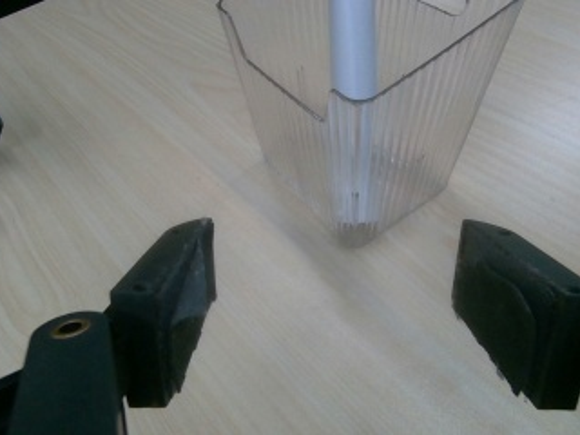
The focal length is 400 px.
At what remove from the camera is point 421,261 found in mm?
216

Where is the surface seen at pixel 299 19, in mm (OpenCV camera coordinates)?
(6, -114, 224)

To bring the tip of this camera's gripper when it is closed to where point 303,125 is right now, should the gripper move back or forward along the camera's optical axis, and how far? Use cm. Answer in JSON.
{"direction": "forward", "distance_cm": 6.9}

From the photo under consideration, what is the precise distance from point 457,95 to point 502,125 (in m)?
0.129

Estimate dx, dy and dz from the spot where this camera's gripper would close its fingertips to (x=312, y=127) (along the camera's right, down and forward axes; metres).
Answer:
(-0.001, -0.046, 0.062)

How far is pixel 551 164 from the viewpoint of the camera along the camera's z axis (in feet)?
0.810

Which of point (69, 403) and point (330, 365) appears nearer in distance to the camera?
point (69, 403)

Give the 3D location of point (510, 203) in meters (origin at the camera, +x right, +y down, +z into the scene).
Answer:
(0.132, -0.008, 0.232)

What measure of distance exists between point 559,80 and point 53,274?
37.7 cm

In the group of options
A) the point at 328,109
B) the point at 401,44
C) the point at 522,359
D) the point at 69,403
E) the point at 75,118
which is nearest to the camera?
the point at 69,403

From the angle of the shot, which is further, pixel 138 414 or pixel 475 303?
pixel 138 414

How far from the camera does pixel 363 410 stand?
0.177 metres

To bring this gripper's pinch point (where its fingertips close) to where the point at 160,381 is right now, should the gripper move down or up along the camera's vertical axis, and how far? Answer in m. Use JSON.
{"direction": "down", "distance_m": 0.023}

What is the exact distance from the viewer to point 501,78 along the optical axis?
0.303 m

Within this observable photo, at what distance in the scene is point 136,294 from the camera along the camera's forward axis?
0.218 feet

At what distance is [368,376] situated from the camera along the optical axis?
0.185 metres

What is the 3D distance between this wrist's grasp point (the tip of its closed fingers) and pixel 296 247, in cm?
11.9

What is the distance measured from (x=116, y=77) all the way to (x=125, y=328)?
0.345 metres

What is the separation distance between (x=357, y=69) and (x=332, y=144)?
0.055m

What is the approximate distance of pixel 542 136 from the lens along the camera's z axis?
0.261 metres

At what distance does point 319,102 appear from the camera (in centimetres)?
26.7

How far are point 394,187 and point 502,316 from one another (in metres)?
0.123

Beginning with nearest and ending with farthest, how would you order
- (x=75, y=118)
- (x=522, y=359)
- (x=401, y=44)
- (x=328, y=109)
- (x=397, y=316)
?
1. (x=522, y=359)
2. (x=328, y=109)
3. (x=397, y=316)
4. (x=401, y=44)
5. (x=75, y=118)

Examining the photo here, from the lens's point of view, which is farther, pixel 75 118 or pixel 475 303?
pixel 75 118

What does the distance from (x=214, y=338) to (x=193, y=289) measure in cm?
13.0

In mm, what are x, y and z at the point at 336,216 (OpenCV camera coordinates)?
(25, -1, 212)

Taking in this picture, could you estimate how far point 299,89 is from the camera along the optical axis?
25.6 cm
